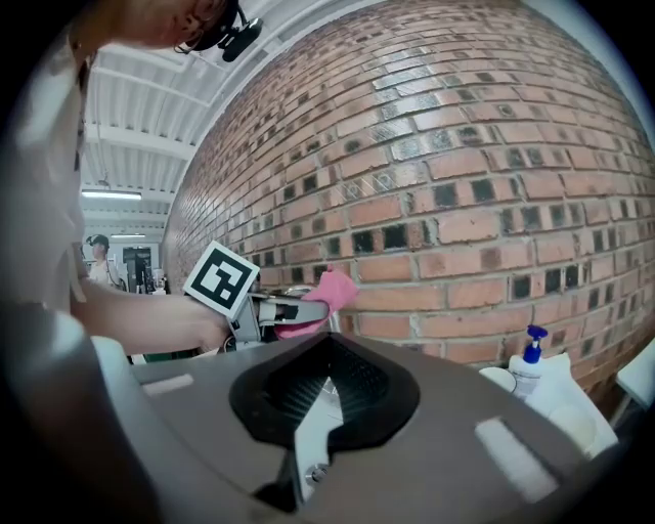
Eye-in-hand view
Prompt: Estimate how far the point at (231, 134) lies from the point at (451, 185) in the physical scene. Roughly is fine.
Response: 111 centimeters

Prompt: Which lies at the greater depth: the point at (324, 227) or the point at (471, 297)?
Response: the point at (324, 227)

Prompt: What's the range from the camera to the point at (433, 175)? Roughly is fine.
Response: 24 centimeters

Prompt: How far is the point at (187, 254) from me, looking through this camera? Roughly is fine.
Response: 118 centimeters

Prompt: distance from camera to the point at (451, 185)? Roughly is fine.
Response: 23 centimeters

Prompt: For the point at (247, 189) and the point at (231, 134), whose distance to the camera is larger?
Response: the point at (231, 134)

